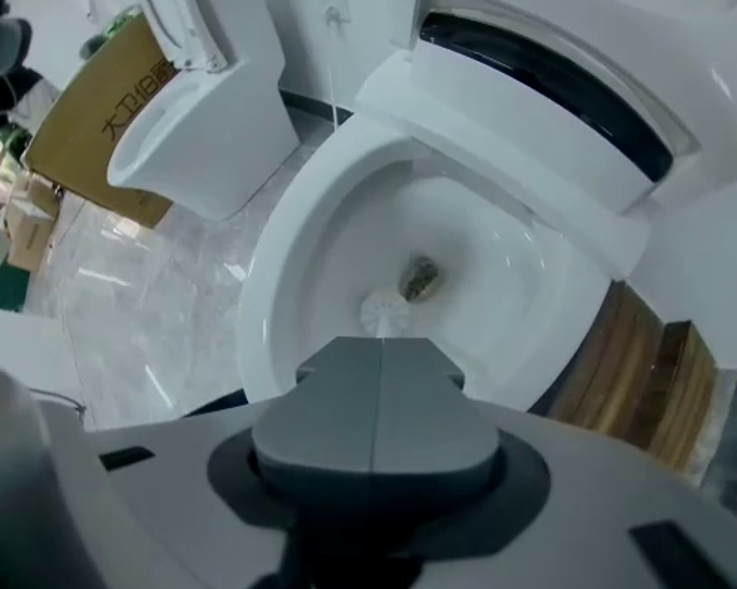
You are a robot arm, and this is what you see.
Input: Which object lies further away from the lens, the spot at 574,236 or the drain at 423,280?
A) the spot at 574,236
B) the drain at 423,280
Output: B
